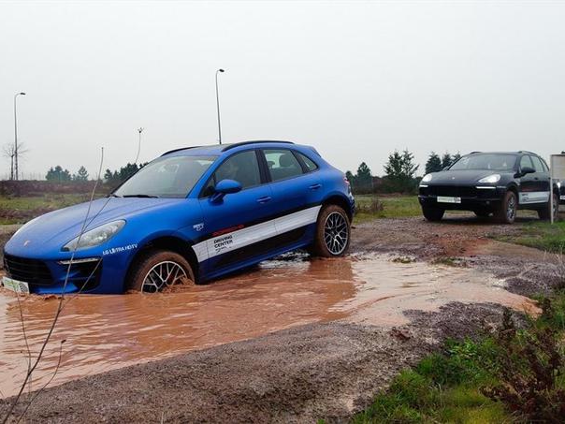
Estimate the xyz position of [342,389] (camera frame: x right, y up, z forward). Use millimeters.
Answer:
(328, -966, 3270)

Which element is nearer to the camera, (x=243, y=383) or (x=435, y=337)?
(x=243, y=383)

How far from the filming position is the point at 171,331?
4494mm

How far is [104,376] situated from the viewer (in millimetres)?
3252

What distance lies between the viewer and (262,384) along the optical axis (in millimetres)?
3135

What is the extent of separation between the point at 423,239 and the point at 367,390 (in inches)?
288

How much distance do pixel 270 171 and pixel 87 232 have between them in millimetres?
2644

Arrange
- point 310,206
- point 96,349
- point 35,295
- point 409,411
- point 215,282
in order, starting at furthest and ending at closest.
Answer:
point 310,206 > point 215,282 > point 35,295 > point 96,349 > point 409,411

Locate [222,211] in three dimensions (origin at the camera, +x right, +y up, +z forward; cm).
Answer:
(-66, 1, 657)

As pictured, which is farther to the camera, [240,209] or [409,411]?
[240,209]

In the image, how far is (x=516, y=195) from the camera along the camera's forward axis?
1377cm

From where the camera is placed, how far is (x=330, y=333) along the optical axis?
13.1ft

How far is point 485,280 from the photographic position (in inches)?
251

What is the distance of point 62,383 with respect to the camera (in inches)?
131

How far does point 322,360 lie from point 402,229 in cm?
881

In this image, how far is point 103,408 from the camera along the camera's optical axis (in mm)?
2779

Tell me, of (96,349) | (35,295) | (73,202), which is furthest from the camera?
(73,202)

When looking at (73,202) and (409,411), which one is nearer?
(409,411)

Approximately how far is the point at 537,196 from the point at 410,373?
40.3ft

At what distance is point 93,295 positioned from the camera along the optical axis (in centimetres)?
545

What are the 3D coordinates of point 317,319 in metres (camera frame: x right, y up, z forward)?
(0.28, -0.87, 4.85)

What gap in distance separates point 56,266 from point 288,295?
2.16 m

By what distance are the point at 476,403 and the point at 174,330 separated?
225 cm
